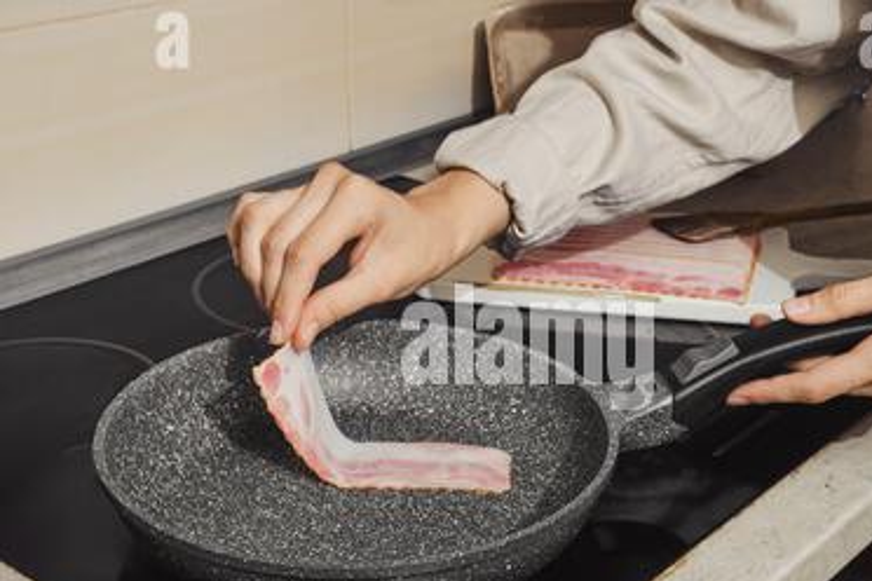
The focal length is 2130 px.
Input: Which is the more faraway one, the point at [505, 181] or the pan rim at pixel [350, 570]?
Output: The point at [505, 181].
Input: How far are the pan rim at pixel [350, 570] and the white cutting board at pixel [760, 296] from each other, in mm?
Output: ~462 millimeters.
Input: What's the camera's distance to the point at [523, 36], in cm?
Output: ~153.3 centimeters.
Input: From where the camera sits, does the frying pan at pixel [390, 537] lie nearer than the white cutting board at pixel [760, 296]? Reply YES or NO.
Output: YES.
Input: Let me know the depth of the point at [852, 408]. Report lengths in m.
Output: ~1.222 meters.
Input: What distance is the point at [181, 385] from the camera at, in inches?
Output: ~45.1 inches.
